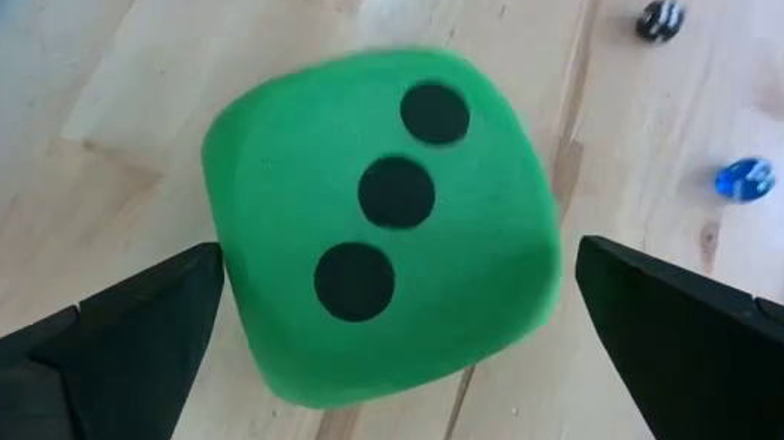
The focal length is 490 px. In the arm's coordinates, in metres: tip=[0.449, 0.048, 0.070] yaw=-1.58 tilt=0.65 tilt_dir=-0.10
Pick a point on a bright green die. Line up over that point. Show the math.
Bright green die: pixel (383, 223)
Going straight down, the gripper lands at: (412, 267)
Offset right in the image: about -0.007 m
Offset up in the image: about 0.009 m
Image right, in the arm's axes = (cos(yaw), sin(yaw)) = (cos(-1.58), sin(-1.58)) = (-0.009, -1.000)
Image up, in the arm's axes = (-sin(yaw), cos(yaw)) = (1.000, -0.009)
Move = offset right * image right + offset up * image up = -0.007 * (-0.009, -1.000) + 0.009 * (1.000, -0.009) = (0.009, 0.007) m
Goal = tip + move = (0.449, 0.048) + (0.009, 0.007) = (0.458, 0.055) m
Length of the move = sqrt(0.009^2 + 0.007^2) = 0.011 m
Already lined up (within 0.02 m)? 0.011 < 0.02, so yes
